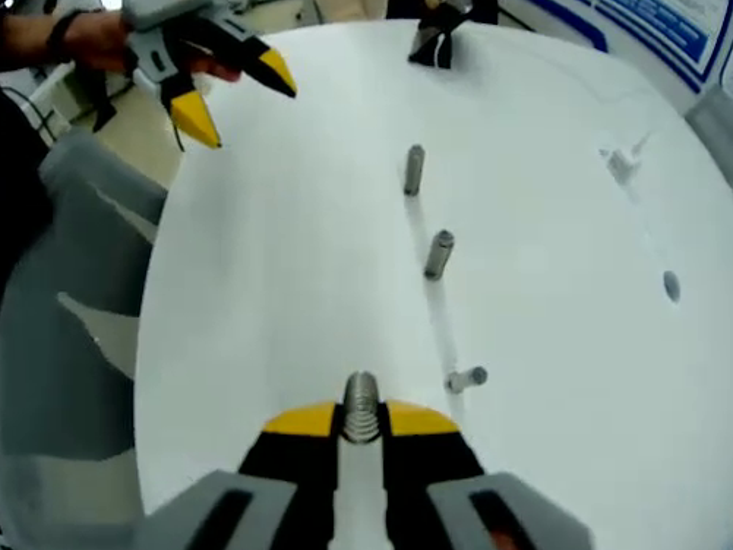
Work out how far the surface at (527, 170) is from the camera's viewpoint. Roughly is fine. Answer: 12 in
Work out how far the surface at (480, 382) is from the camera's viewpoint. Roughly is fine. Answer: 6 in
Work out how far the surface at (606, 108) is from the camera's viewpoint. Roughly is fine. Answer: 15 in
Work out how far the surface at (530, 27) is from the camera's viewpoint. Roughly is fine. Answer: 84 in
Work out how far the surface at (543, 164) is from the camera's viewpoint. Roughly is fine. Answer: 12 in
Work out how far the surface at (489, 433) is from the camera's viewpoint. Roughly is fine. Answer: 8 in
